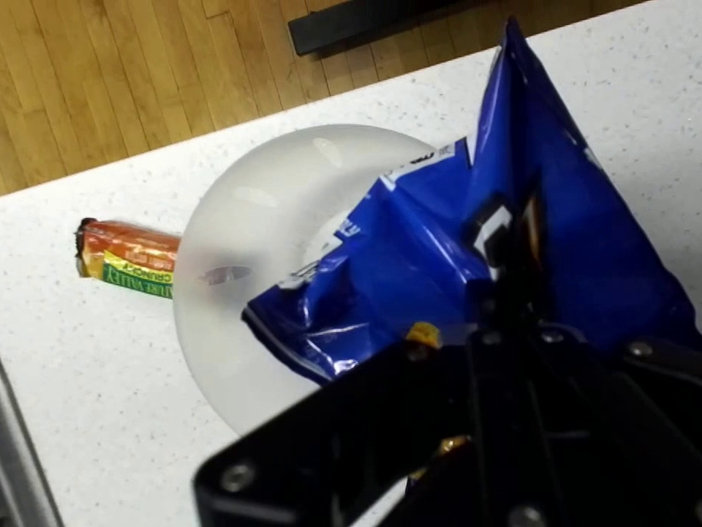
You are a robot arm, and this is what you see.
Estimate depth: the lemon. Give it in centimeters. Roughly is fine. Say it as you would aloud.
Not in frame.
